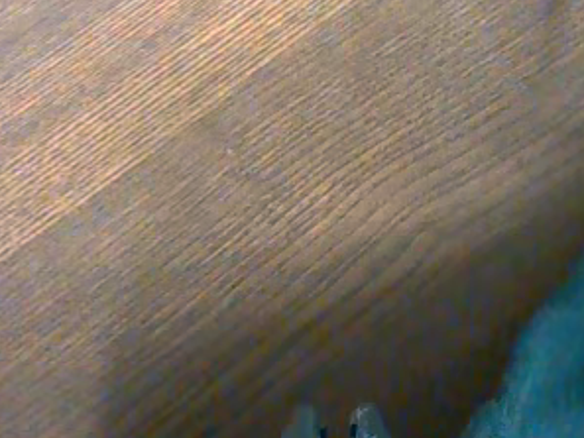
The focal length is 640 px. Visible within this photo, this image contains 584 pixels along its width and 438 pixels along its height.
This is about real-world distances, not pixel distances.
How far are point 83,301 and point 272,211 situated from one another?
7.7 centimetres

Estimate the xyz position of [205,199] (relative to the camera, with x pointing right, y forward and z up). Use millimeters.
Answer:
(-32, 244, 7)

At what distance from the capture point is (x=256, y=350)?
231 millimetres

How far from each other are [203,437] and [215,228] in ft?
0.24

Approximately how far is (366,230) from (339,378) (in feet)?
0.18

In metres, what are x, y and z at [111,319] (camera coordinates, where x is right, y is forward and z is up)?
(-0.065, 0.239, -0.037)

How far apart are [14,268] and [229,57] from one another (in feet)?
0.37

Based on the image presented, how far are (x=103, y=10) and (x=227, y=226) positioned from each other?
0.340 feet

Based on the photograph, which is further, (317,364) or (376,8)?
(376,8)

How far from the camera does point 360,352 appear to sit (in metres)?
0.23

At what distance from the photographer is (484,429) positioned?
0.21m

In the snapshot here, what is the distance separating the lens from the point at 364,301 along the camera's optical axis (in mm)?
230

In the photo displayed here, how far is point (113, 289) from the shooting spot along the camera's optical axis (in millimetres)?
241

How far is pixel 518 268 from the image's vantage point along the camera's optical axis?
226 millimetres

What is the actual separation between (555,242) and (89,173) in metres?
0.18

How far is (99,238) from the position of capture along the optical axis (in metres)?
0.25

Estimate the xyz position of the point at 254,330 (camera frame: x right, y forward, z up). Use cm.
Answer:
(-1.3, 23.3, -4.0)

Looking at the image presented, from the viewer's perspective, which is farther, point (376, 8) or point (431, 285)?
point (376, 8)

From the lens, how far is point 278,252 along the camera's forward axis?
0.777 ft

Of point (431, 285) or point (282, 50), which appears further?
point (282, 50)

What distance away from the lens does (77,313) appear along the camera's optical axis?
0.24 meters
